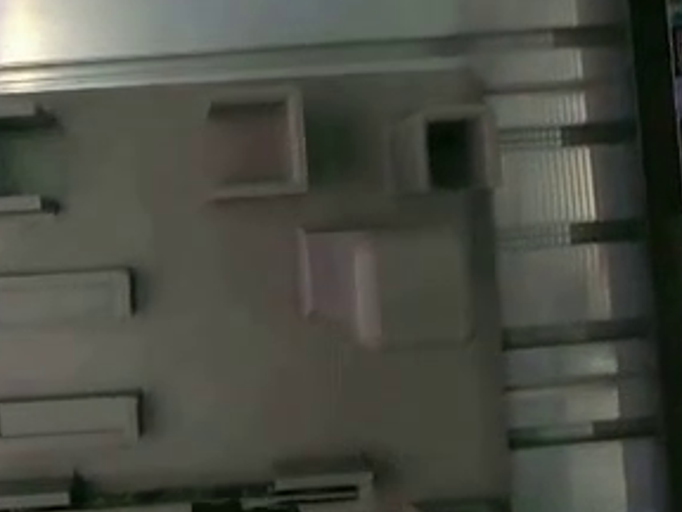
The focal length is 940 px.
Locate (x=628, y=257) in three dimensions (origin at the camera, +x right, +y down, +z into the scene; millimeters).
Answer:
(114, 0, 399)

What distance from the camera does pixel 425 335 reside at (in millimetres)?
235

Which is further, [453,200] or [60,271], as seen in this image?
[453,200]

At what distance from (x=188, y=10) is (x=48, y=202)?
0.094 m

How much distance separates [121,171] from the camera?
1.159 ft

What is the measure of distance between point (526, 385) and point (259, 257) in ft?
0.392

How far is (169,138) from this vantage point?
0.356 metres

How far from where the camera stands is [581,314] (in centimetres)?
39.6

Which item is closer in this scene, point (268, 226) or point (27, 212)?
point (27, 212)

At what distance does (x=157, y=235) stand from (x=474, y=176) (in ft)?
0.396

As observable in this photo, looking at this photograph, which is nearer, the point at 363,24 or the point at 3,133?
the point at 3,133

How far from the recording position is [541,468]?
0.396 metres

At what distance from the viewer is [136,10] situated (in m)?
0.359

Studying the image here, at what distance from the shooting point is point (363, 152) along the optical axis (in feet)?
1.216

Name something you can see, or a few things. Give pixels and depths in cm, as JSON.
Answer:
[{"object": "memory stick", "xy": [145, 491], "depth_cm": 35.8}, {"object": "grey tray", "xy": [192, 295], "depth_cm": 36.0}]

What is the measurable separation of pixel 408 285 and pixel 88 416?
16.5 cm

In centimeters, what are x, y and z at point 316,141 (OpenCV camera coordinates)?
(-1.0, -4.5, 36.8)

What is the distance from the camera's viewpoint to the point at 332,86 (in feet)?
1.207
